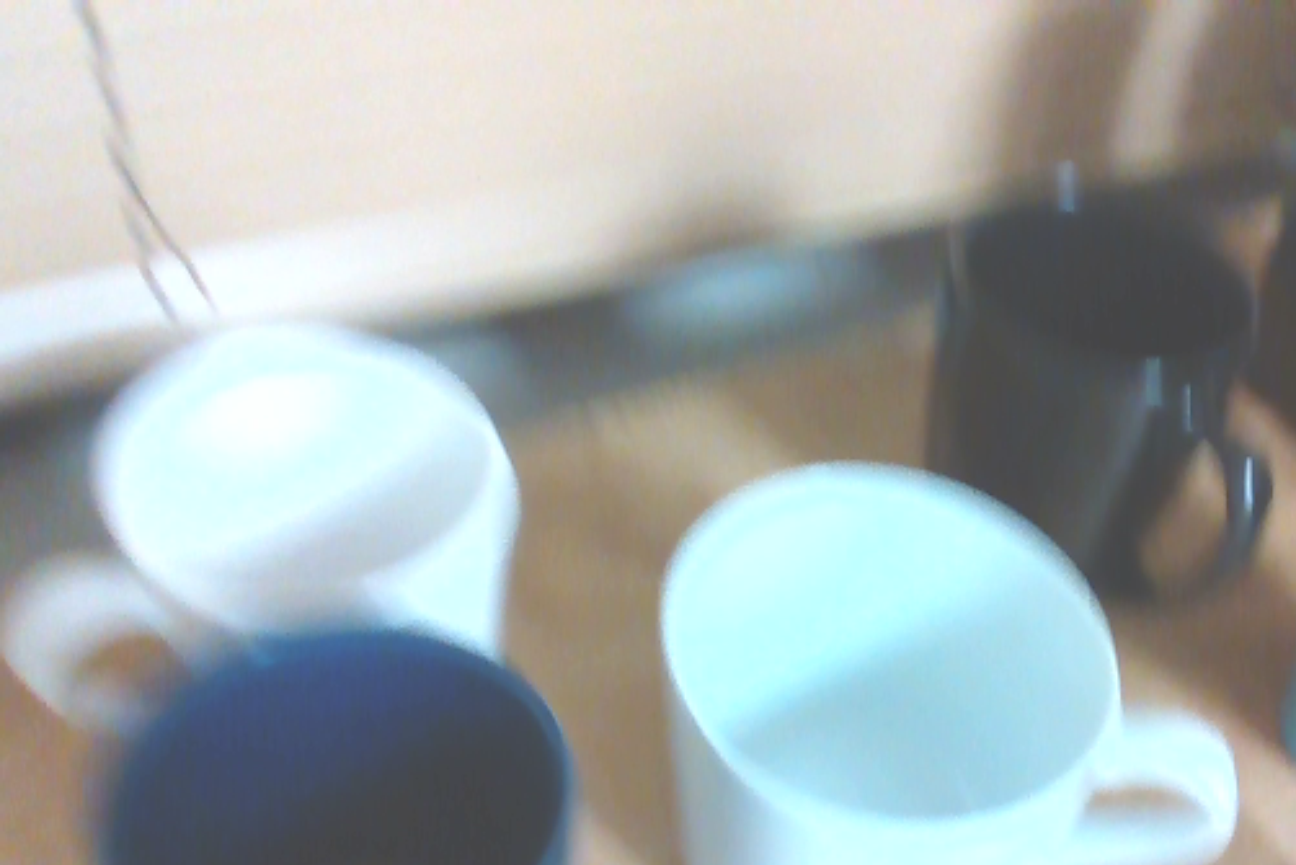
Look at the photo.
Operator: For someone behind the camera facing the same way, is the black mug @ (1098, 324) on their left-hand side?
A) yes B) no
Robot: B
Operator: If this image were displayed normally, would the black mug show up on the right or left half?
A) left B) right
Robot: B
